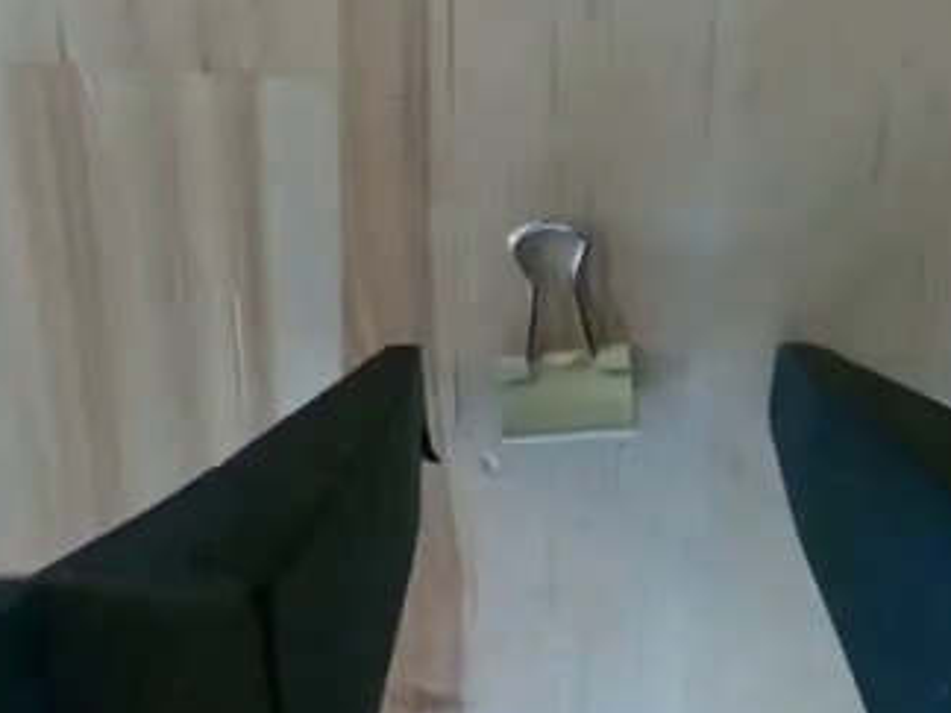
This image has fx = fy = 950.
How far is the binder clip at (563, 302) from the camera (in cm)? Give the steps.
True size ≈ 2.7 cm
Edge pixels: (559, 223), (570, 439)
Size in pixels = √((570 − 559)² + (439 − 223)²) = 216 px
Depth = focal length × true size / size in pixels = 950 × 2.7 / 216 = 11.9 cm
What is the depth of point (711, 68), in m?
0.105
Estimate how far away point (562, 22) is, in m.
0.105
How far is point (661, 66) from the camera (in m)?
0.106
